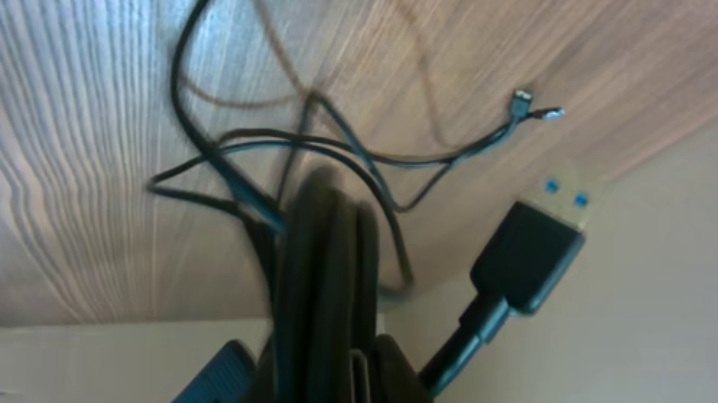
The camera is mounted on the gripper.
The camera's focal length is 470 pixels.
Q: Depth difference? the spot at (611, 380) vs. the spot at (270, 194). I need it in millimetres. Tell me briefly.
A: In this image, the spot at (611, 380) is behind the spot at (270, 194) by roughly 81 mm.
Q: From the camera, how far is the spot at (662, 292), in millimetres? Tell me briefly.
A: The depth of the spot at (662, 292) is 509 mm.
Q: What is the Euclidean distance between the spot at (270, 194) and the spot at (286, 181), in millimetres? Tell me briefly.
A: The straight-line distance between the spot at (270, 194) and the spot at (286, 181) is 30 mm.
Q: Going by depth from the camera, is the spot at (376, 23) the nearer one relative to the spot at (584, 74)? Answer yes or no.
A: yes
Q: Is it more than 300 mm from the camera to the spot at (286, 181)? Answer yes or no.
A: yes
